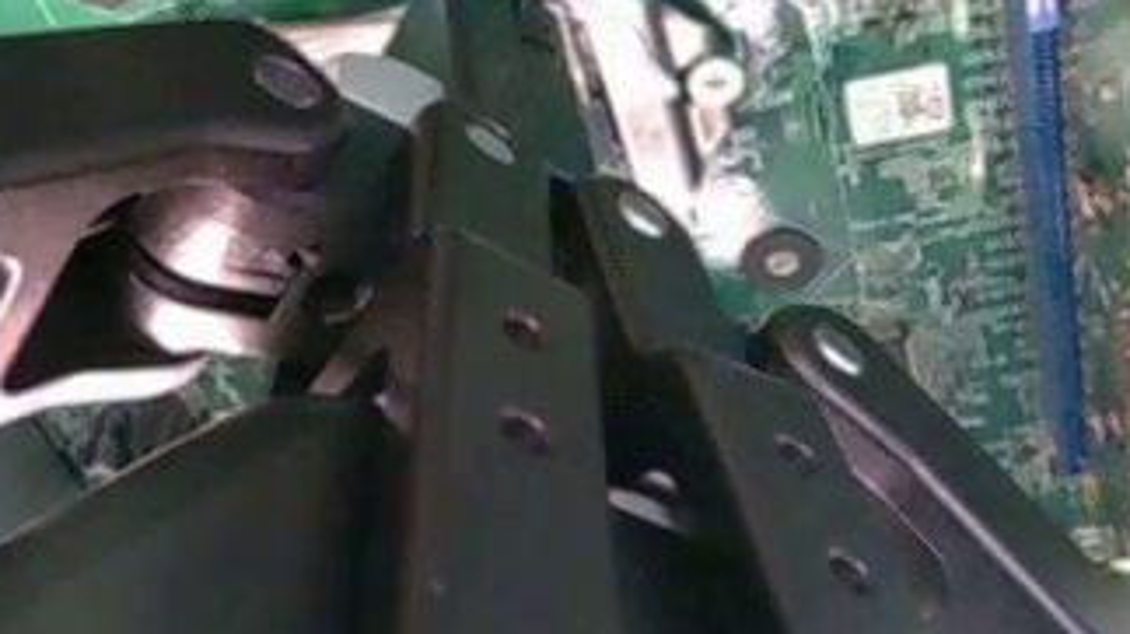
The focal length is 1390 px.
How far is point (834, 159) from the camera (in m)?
0.19
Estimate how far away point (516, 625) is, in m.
0.07
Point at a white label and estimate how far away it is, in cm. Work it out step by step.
Location: (907, 103)
Edge pixels: (846, 117), (949, 96)
Apparent size = √((949 − 846)² + (117 − 96)²) = 105 px
Real size ≈ 1.4 cm
Distance = focal length × real size ÷ apparent size = 1390 × 1.4 ÷ 105 = 18.5 cm
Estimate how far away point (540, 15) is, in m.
0.16
